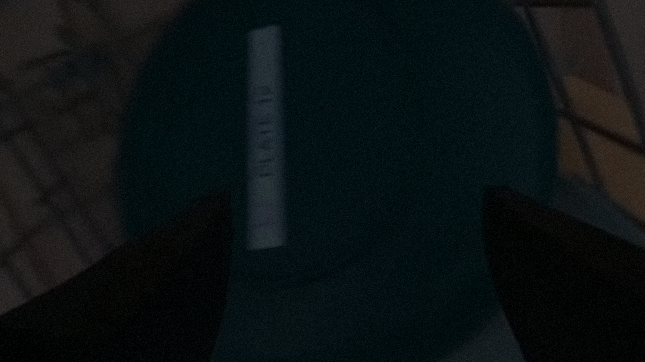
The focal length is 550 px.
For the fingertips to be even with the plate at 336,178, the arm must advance 7.6 cm.
